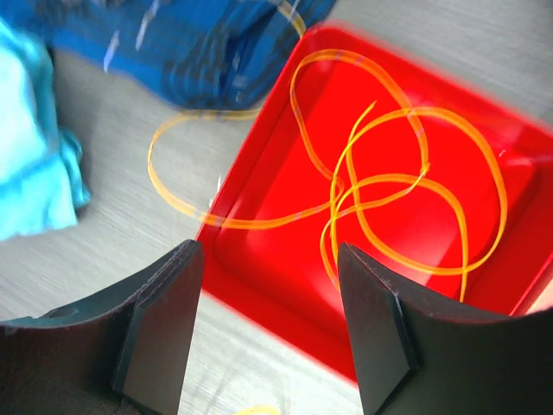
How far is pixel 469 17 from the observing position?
231 mm

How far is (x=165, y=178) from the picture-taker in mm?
277

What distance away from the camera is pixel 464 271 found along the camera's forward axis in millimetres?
240

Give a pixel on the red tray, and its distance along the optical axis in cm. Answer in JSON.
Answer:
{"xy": [259, 303], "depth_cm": 25.0}

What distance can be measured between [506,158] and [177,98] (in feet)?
0.774

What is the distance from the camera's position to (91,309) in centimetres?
7.3

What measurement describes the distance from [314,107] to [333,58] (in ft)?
0.121

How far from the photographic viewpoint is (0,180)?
0.228m

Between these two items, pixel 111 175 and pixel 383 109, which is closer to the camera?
pixel 383 109

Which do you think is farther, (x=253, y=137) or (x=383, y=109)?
(x=383, y=109)

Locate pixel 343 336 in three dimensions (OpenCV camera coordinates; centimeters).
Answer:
(5.1, 9.9, 26.2)

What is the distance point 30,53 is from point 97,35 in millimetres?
72

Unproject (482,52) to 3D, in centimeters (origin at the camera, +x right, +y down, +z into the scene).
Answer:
(14.2, -10.8, 23.2)

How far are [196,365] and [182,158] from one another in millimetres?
174

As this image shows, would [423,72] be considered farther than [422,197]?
No

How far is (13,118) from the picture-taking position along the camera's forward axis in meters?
0.224

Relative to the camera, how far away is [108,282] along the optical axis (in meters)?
0.294

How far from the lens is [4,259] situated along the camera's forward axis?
0.310m
